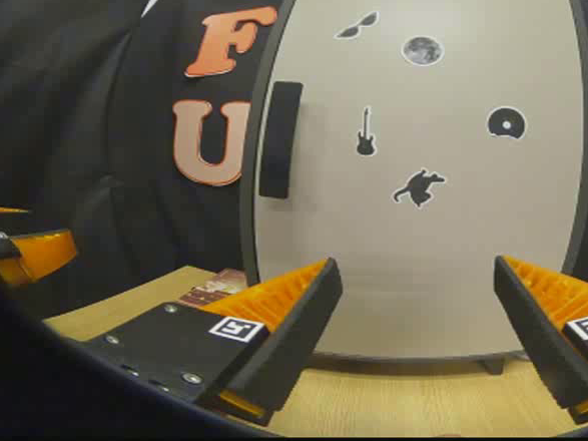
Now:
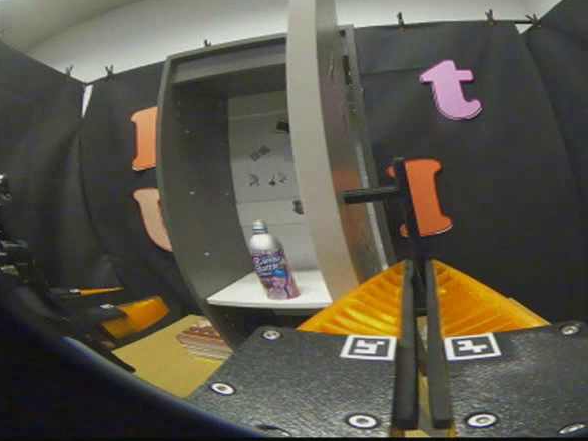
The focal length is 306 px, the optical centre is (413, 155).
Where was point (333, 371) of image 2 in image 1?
on the gripper
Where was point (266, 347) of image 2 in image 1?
on the gripper
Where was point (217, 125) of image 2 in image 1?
hidden
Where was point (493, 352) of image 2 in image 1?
on the gripper
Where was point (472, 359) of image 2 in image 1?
on the gripper
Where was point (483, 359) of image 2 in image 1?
on the gripper
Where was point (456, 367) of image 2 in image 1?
on the gripper
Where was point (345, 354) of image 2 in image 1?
on the gripper
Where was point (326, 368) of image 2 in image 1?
on the gripper
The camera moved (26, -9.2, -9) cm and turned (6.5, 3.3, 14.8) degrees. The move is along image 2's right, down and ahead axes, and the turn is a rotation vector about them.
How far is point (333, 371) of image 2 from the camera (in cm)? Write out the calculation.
Match in image 1: it moves with the camera, so can't triangulate
Estimated depth ≈ 5.4 cm
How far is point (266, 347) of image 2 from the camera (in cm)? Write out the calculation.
Match in image 1: it moves with the camera, so can't triangulate
Estimated depth ≈ 6.0 cm
